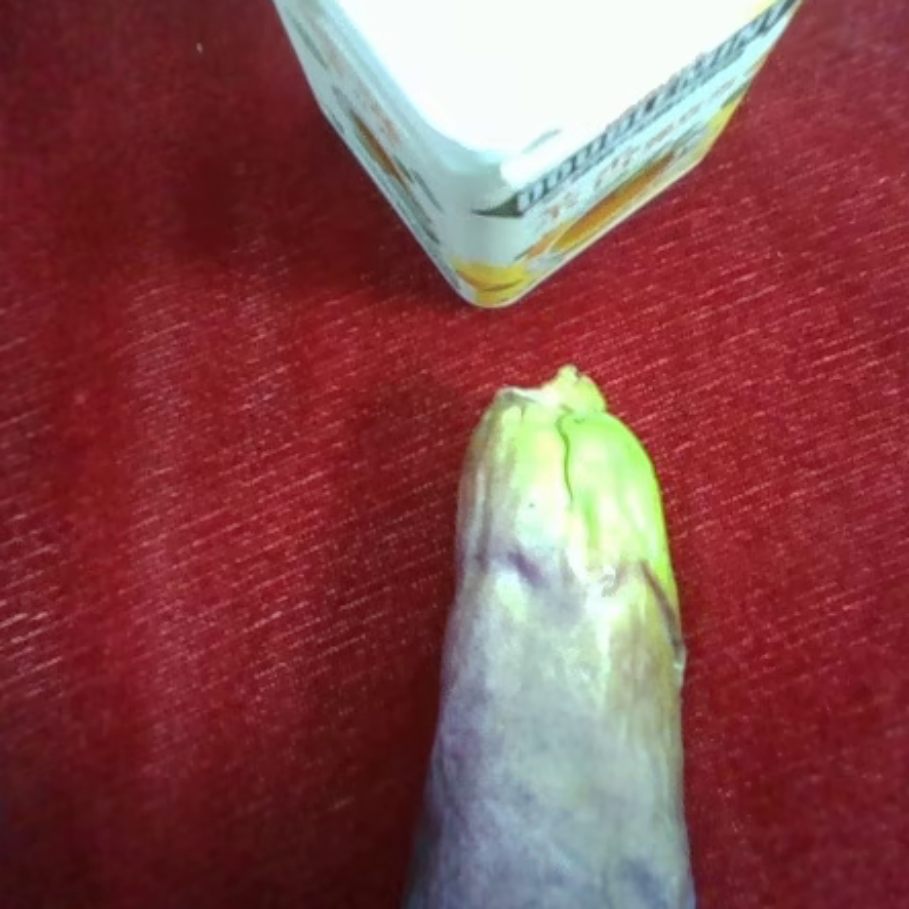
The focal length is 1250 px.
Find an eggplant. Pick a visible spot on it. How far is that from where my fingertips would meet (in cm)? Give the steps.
Where the fingertips would meet: at (500, 709), depth ≈ 12.0 cm
Eggplant: at (552, 791), depth ≈ 13.4 cm
Ahead = object depth - fingertip depth = 13.4 - 12.0 = 1.4 cm
Right of the fingertips ≈ 0.6 cm
Down from the fingertips ≈ 1.2 cm
Straight-line distance = sqrt(ahead^2 + right^2 + down^2) = sqrt(1.4^2 + 0.6^2 + 1.2^2) = 1.9 cm
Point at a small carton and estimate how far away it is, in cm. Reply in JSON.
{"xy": [522, 78], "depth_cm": 9.7}
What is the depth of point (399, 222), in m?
0.174
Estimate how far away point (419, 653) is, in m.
0.170
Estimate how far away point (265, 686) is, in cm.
17.0
